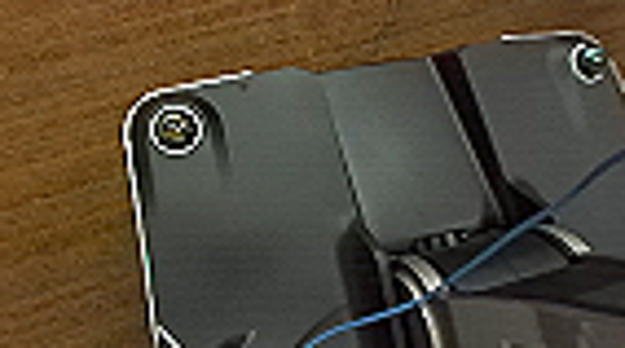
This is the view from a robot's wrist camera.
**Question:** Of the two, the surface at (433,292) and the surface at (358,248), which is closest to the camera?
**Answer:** the surface at (433,292)

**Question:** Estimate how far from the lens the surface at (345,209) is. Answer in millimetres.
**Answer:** 441 mm

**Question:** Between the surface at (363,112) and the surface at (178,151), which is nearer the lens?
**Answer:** the surface at (178,151)

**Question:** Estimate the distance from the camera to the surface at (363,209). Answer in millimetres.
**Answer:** 469 mm

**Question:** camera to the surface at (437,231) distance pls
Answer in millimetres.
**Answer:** 480 mm

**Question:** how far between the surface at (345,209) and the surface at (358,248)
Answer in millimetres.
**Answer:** 45 mm

